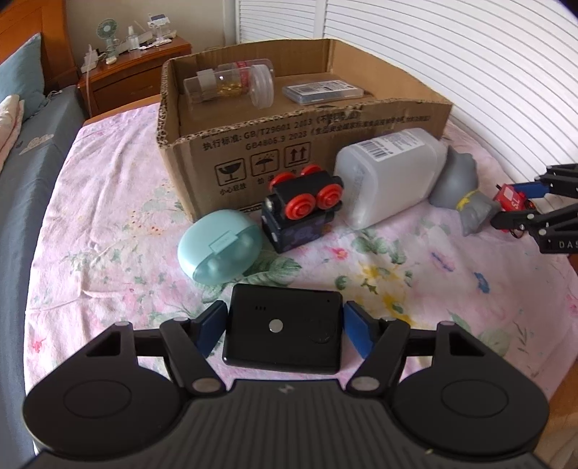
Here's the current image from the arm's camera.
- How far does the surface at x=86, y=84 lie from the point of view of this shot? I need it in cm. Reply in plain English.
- The surface at x=86, y=84 appears at a camera distance of 65.0 centimeters.
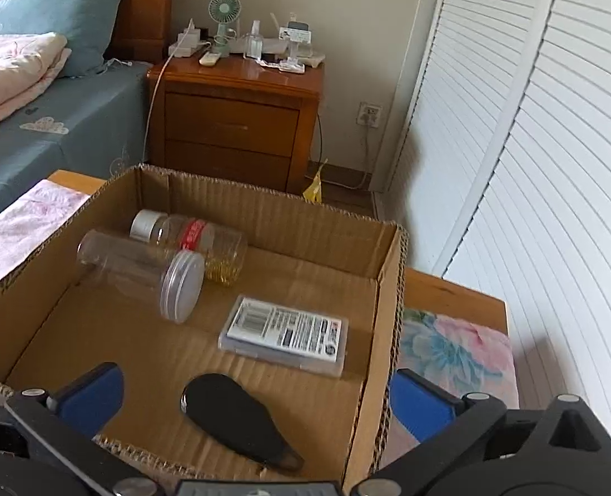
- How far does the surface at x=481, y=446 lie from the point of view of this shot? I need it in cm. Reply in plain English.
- The surface at x=481, y=446 appears at a camera distance of 7.3 centimeters.
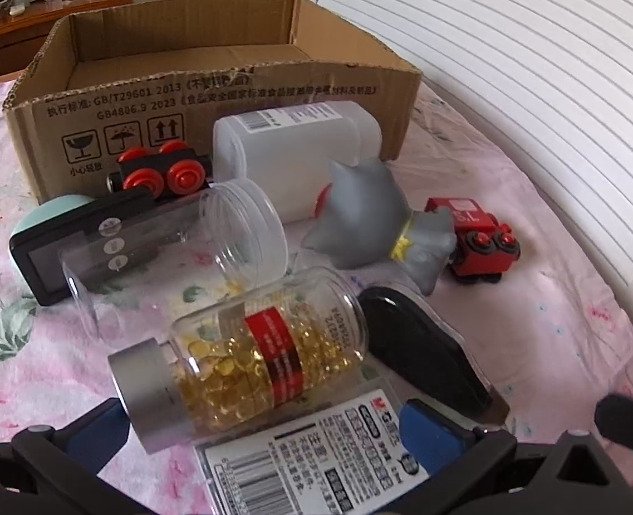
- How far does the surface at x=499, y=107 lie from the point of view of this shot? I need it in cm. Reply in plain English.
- The surface at x=499, y=107 appears at a camera distance of 48.9 centimeters.
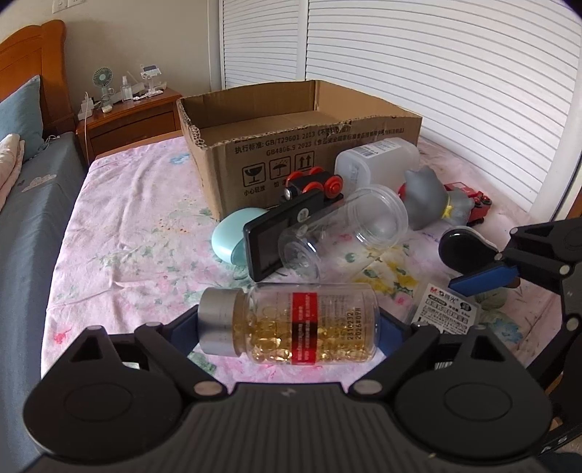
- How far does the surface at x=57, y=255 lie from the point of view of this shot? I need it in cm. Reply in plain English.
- The surface at x=57, y=255 appears at a camera distance of 41.1 centimeters.
